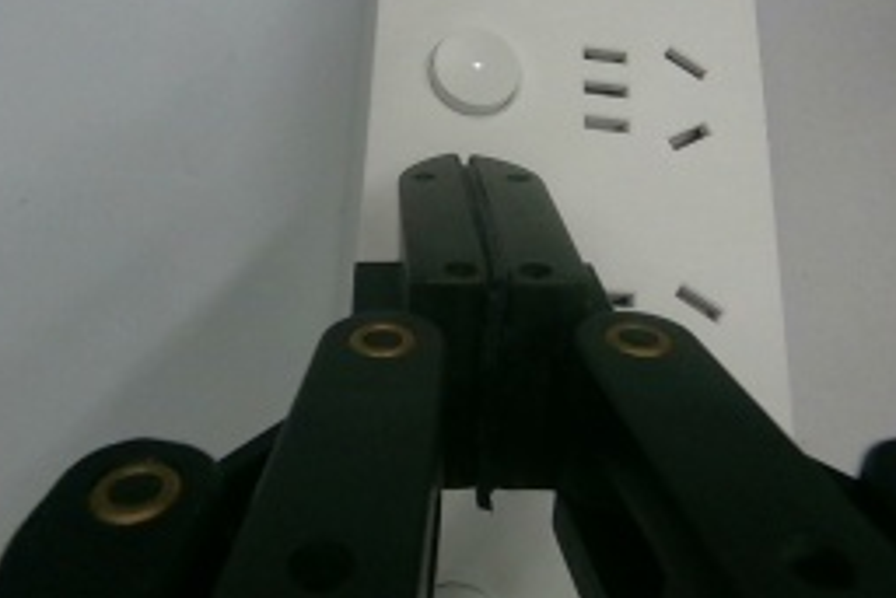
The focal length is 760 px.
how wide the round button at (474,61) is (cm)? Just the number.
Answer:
1.5
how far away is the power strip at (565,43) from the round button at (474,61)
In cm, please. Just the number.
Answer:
1.8
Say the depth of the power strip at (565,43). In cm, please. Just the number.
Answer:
13.0
